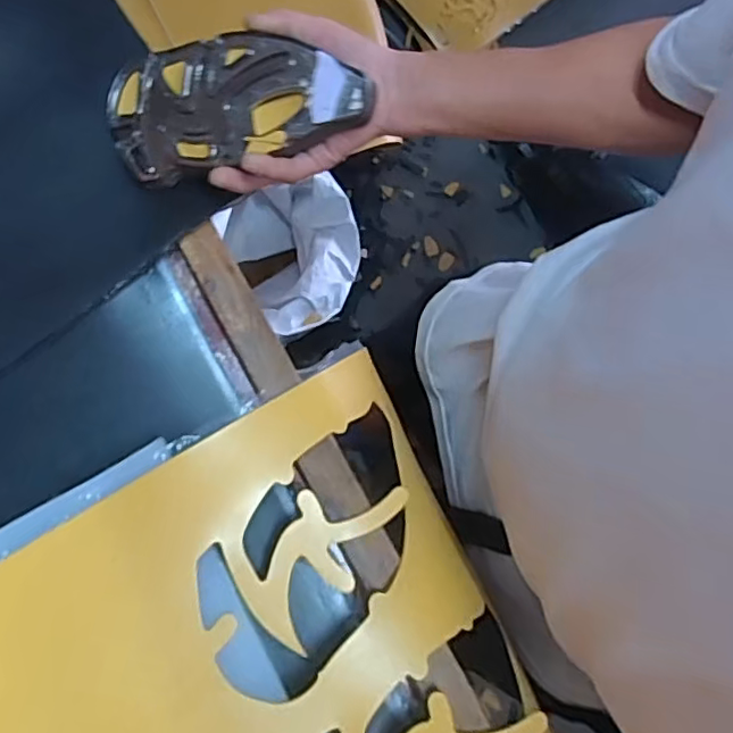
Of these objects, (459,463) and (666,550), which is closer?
(666,550)

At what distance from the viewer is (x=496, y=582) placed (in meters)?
0.610

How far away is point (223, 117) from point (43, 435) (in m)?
0.281

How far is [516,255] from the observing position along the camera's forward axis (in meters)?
1.533

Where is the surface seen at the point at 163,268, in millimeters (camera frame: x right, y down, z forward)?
(-166, -80, 506)

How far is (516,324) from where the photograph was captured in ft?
1.537

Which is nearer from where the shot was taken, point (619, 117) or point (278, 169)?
point (619, 117)

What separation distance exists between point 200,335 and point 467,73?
285 millimetres

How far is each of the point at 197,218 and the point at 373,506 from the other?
0.258 metres

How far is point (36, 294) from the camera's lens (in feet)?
1.650

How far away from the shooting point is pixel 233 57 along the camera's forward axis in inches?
17.95

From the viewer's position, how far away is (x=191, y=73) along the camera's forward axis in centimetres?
47.4

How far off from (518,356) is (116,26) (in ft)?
1.441

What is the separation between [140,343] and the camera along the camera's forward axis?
1.680 feet

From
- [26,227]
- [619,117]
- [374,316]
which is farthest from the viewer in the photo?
[374,316]

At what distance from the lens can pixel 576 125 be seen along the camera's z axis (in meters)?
0.424

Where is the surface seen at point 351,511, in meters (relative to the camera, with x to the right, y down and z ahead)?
(-0.015, 0.099, 0.507)

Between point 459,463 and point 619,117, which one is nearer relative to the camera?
point 619,117

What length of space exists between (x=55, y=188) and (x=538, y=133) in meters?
0.388

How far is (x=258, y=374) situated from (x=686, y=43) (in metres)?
0.348

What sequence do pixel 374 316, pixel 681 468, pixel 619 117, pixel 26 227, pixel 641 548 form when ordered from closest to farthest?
pixel 681 468
pixel 641 548
pixel 619 117
pixel 26 227
pixel 374 316

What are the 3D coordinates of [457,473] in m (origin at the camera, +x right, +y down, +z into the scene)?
(0.075, 0.086, 0.626)

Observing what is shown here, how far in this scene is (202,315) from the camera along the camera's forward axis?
51.9 cm
